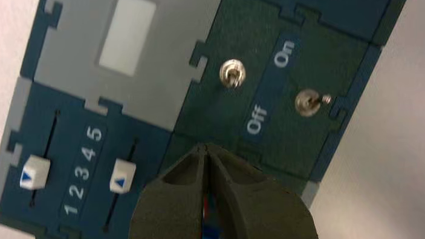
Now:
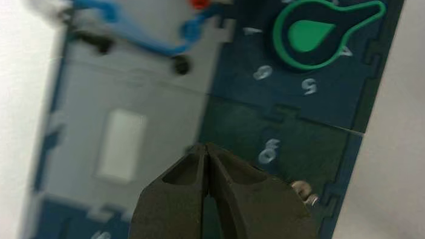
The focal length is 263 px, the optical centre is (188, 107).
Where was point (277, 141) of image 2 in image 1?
[294, 45]
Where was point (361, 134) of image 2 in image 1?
[380, 48]
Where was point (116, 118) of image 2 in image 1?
[123, 2]
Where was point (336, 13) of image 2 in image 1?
out of view
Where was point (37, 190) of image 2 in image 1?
[28, 75]
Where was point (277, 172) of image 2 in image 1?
[289, 78]
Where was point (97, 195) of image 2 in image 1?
[94, 87]
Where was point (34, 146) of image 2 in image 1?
[28, 26]
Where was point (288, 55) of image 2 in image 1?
out of view
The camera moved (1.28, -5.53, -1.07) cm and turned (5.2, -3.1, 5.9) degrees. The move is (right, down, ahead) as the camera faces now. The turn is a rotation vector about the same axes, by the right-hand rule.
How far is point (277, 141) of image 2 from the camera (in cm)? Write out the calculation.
Match in image 1: (294, 45)
Lens distortion: small
Without the rotation = (294, 45) rotated by (-5.2, 3.1, -5.9) degrees = (303, 57)
Parallax in y = 57 - 141 = -84 px
Pixels from centre = 57 - 107 = -50 px
Depth = (focal length × move down - pixels from centre × move ahead) / parallax = (263 × (-5.53) - (-50) × (-1.07)) / (-84) = (-1454.39 - 53.5) / (-84) = -1507.89 / (-84) = 18.0 cm
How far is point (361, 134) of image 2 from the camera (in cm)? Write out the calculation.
Match in image 1: (380, 48)
Lens distortion: small
Without the rotation = (380, 48) rotated by (-5.2, 3.1, -5.9) degrees = (392, 50)
Parallax in y = 50 - 134 = -84 px
Pixels from centre = 50 - 107 = -57 px
Depth = (focal length × move down - pixels from centre × move ahead) / parallax = (263 × (-5.53) - (-57) × (-1.07)) / (-84) = (-1454.39 - 60.99) / (-84) = -1515.38 / (-84) = 18.0 cm
